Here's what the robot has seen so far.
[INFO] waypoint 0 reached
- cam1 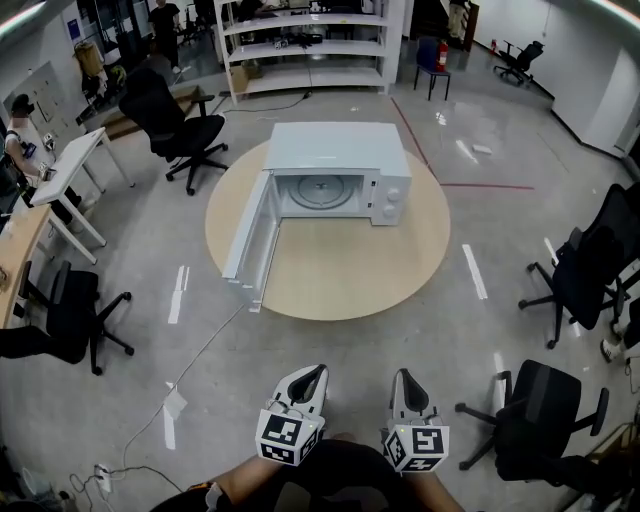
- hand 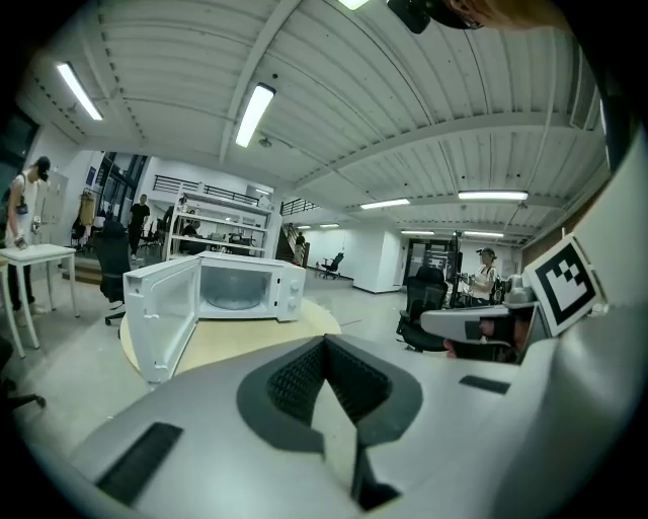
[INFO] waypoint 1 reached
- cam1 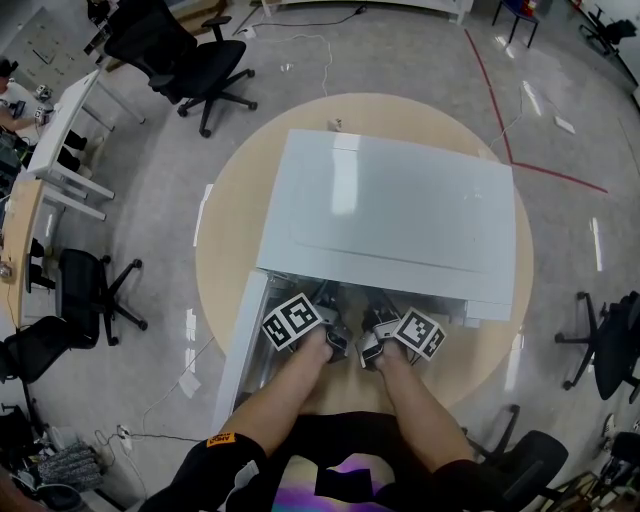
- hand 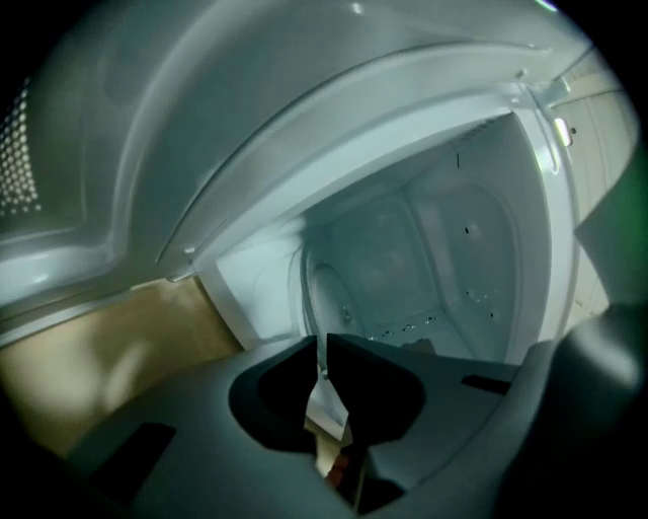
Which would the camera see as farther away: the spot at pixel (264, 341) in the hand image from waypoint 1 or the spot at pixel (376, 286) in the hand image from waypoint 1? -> spot at pixel (376, 286) in the hand image from waypoint 1
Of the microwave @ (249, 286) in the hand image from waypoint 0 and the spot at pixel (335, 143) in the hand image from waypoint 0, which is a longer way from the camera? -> spot at pixel (335, 143) in the hand image from waypoint 0
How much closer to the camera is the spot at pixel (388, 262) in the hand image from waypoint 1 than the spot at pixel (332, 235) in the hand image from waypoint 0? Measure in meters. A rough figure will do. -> 5.6
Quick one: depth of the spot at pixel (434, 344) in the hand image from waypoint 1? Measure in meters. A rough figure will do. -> 0.2
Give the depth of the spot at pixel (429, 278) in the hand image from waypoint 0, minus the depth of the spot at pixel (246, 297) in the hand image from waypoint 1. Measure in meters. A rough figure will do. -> 1.5
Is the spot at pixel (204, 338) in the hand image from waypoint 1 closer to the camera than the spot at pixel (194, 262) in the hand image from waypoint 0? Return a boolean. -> True
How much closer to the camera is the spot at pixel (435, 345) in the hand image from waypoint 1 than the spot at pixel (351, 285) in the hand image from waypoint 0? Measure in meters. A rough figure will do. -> 5.4
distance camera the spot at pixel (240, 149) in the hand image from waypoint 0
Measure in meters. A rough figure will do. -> 2.4
